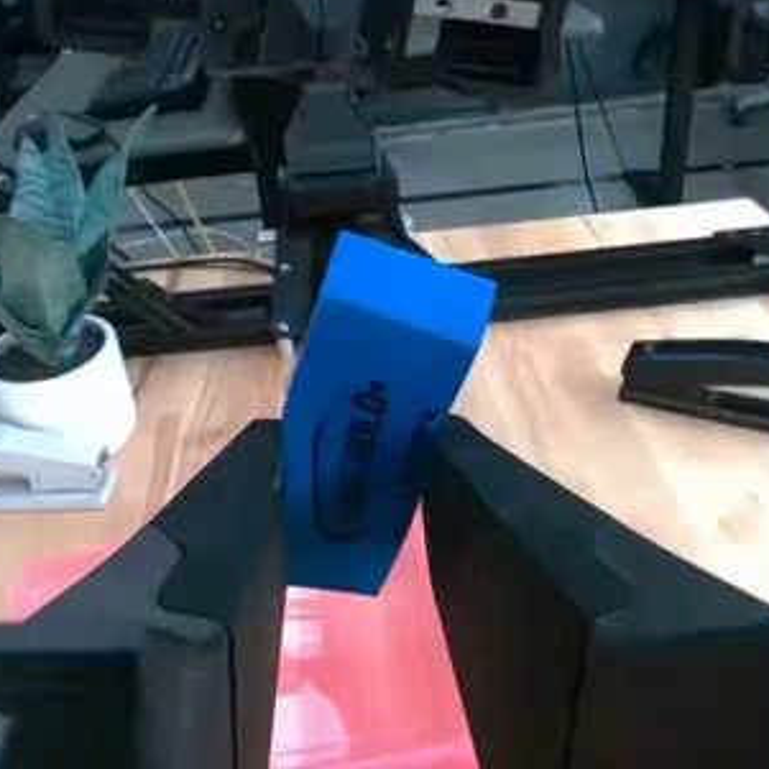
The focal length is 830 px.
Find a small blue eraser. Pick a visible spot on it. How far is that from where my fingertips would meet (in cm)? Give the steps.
Where the fingertips would meet: pixel (364, 450), depth: about 10.9 cm
Small blue eraser: pixel (402, 310), depth: about 9.8 cm
Ahead = object depth - fingertip depth = 9.8 - 10.9 = -1.1 cm
Right of the fingertips: about 0.3 cm
Down from the fingertips: about -1.8 cm
Straight-line distance = sqrt(ahead^2 + right^2 + down^2) = sqrt((-1.1)^2 + 0.3^2 + (-1.8)^2) = 2.1 cm
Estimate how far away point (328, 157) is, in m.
0.605
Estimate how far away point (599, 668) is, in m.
0.058
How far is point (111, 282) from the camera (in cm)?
66.7
